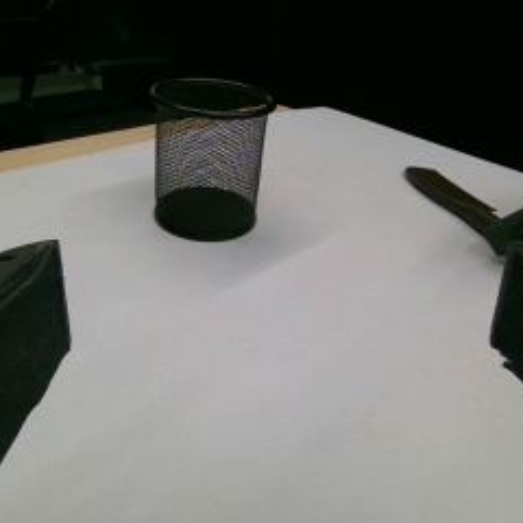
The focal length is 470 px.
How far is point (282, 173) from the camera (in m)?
0.486
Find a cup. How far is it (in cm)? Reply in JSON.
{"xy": [208, 195], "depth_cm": 33.7}
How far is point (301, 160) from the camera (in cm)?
52.4
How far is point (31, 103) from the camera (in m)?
0.996
